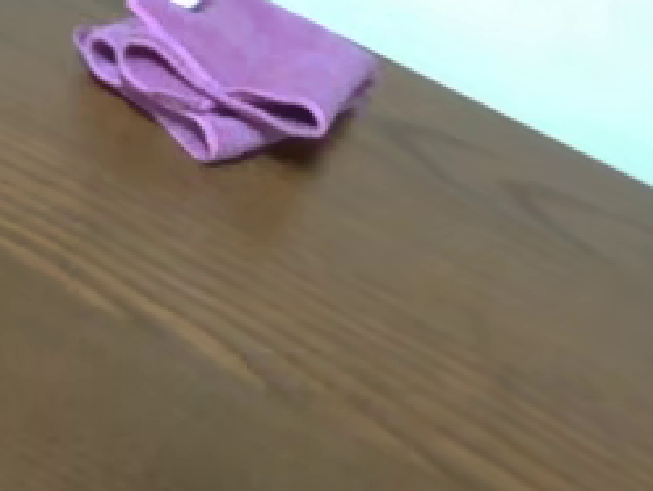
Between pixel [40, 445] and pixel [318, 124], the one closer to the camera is pixel [40, 445].
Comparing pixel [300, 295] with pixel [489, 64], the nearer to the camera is pixel [300, 295].
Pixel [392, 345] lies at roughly 0.375m from the camera.
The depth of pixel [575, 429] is 0.380m.
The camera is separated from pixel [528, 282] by 0.461m.
